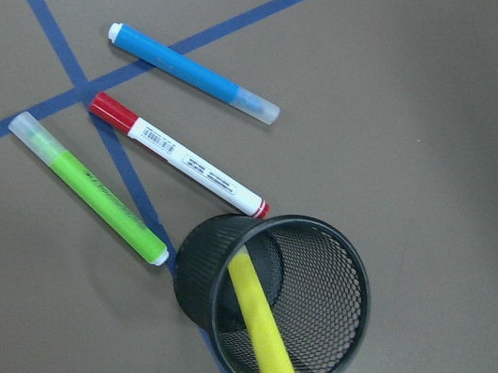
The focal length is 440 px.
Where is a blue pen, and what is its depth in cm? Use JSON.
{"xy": [124, 36], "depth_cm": 29.3}
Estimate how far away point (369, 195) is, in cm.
34.7
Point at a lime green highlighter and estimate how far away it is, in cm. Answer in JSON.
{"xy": [23, 125], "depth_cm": 27.2}
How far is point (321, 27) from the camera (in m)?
0.35
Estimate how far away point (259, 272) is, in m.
0.31
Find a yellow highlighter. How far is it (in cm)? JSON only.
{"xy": [272, 356], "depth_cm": 21.5}
